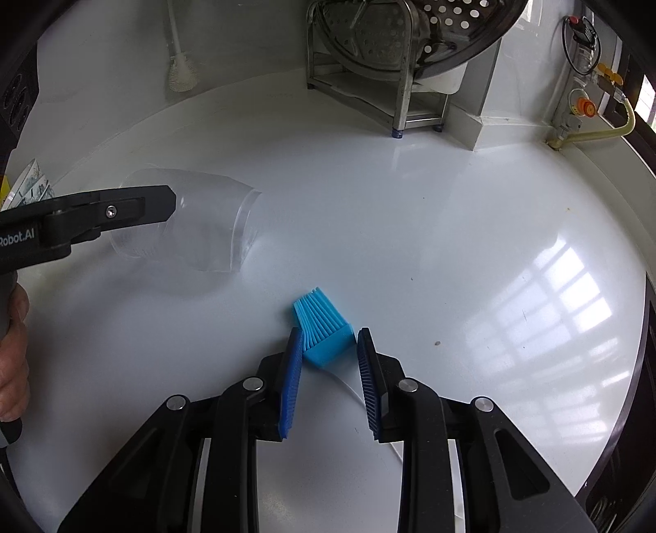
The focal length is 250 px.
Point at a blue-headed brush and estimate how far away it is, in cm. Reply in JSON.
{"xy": [329, 335], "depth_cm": 12.2}
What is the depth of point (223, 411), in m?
0.063
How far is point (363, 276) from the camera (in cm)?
14.8
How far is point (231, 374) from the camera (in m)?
0.119
